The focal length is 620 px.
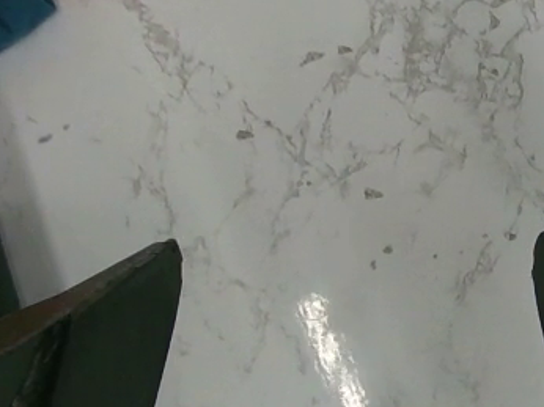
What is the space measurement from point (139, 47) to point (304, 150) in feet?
0.41

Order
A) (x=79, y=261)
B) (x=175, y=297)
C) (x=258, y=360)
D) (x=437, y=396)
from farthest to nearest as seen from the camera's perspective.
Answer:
(x=79, y=261)
(x=258, y=360)
(x=437, y=396)
(x=175, y=297)

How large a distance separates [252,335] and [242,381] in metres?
0.03

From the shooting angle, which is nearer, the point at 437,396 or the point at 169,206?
the point at 437,396

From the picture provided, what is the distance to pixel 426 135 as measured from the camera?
0.35 metres

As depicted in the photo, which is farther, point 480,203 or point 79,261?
point 79,261

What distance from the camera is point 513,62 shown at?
13.66 inches

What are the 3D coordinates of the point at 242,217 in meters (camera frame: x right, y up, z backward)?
(-0.016, -0.008, -0.372)

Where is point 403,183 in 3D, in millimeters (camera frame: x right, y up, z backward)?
(77, 12, -354)

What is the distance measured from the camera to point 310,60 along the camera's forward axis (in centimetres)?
37.3

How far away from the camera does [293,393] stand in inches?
14.02

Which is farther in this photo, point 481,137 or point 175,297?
point 481,137

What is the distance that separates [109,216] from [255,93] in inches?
4.54

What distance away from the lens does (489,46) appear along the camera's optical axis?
35.1 centimetres

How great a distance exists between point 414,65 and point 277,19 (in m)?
0.09

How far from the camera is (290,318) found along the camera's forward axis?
0.36 m

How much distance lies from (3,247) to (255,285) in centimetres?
15.8

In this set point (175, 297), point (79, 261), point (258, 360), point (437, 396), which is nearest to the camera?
point (175, 297)

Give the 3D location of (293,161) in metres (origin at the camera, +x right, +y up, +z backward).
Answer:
(0.013, 0.025, -0.369)

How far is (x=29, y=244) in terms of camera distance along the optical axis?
0.40 metres

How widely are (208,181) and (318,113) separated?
0.08 metres

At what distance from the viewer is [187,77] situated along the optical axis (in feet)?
1.28

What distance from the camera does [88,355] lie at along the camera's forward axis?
106 millimetres
